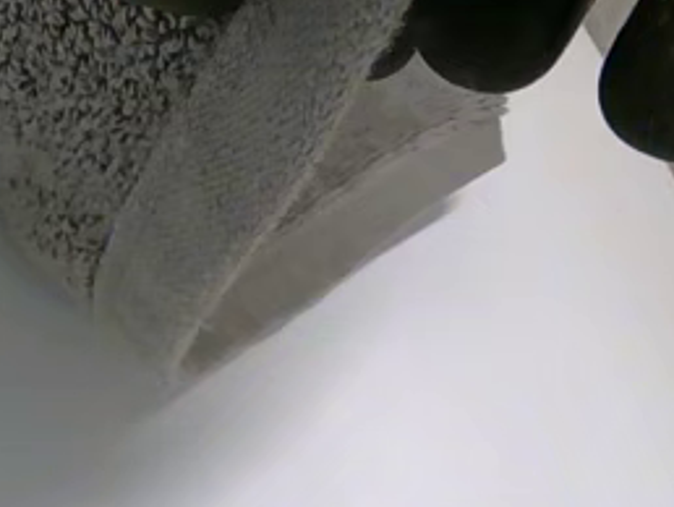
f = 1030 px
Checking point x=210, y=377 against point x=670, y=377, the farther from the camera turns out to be point x=670, y=377.
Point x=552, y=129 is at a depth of 20 in.
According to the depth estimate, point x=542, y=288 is 17 in from the camera.
